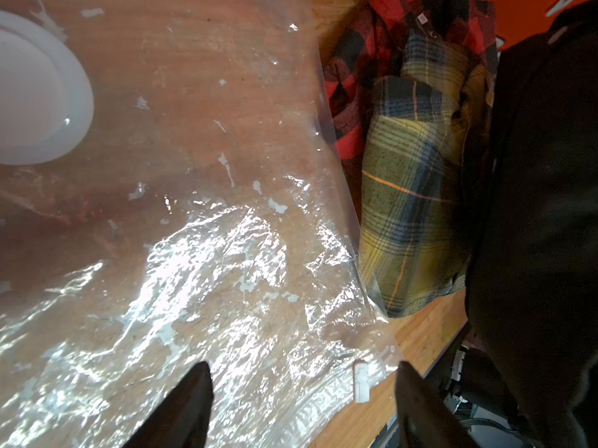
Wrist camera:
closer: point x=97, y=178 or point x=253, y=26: Point x=97, y=178
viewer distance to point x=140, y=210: 15.4 centimeters
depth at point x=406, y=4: 23.2 centimeters
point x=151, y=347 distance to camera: 15.9 centimeters
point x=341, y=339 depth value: 25.3 centimeters
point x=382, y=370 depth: 29.0 centimeters
